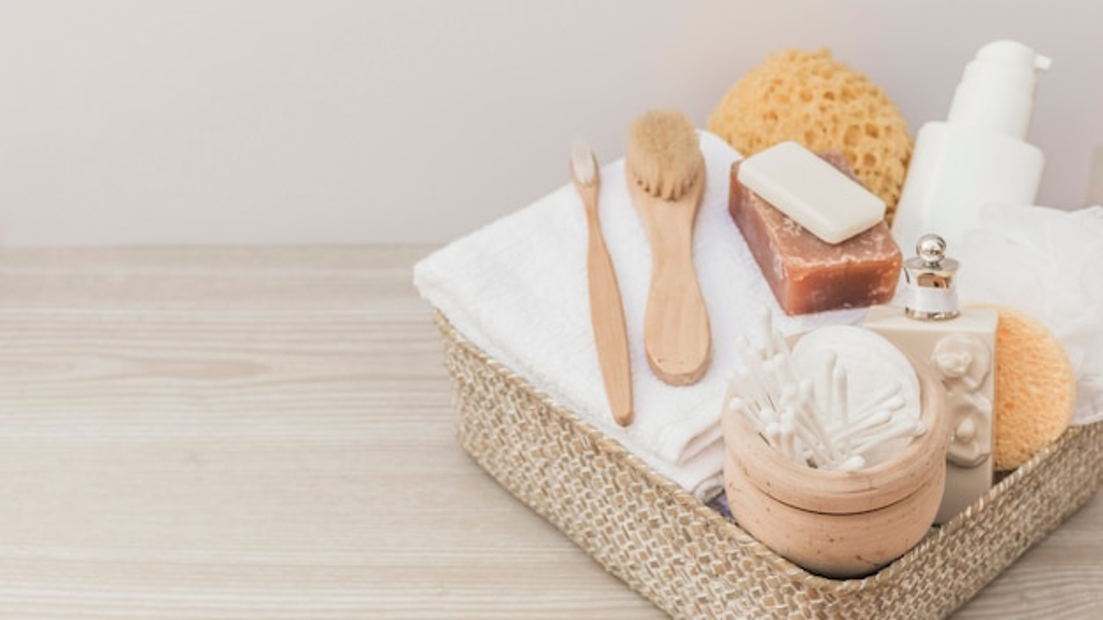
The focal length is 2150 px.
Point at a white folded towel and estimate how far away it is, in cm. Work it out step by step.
Location: (555, 330)
Edge pixels: (443, 249), (858, 319)
Size in pixels = sqrt((858 - 443)^2 + (319 - 249)^2) = 421 px
Real size ≈ 21.6 cm
Distance from the camera = focal length * real size / size in pixels = 2150 * 21.6 / 421 = 110.3 cm
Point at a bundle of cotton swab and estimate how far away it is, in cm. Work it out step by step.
Location: (816, 407)
Edge pixels: (735, 369), (897, 444)
Size in pixels = sqrt((897 - 735)^2 + (444 - 369)^2) = 179 px
Real size ≈ 7.8 cm
Distance from the camera = focal length * real size / size in pixels = 2150 * 7.8 / 179 = 93.7 cm
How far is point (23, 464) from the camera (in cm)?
117.4
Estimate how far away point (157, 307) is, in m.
1.309
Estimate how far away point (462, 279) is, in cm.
110.7
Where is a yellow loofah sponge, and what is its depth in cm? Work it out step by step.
Location: (820, 117)
Edge pixels: (732, 87), (910, 152)
Size in pixels = sqrt((910 - 732)^2 + (152 - 87)^2) = 189 px
Real size ≈ 10.5 cm
Distance from the camera = focal length * real size / size in pixels = 2150 * 10.5 / 189 = 119.4 cm
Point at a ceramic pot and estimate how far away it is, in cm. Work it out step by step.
Location: (839, 499)
Edge pixels: (732, 509), (945, 483)
Size in pixels = sqrt((945 - 732)^2 + (509 - 483)^2) = 215 px
Real size ≈ 9.4 cm
Distance from the camera = focal length * real size / size in pixels = 2150 * 9.4 / 215 = 94.0 cm
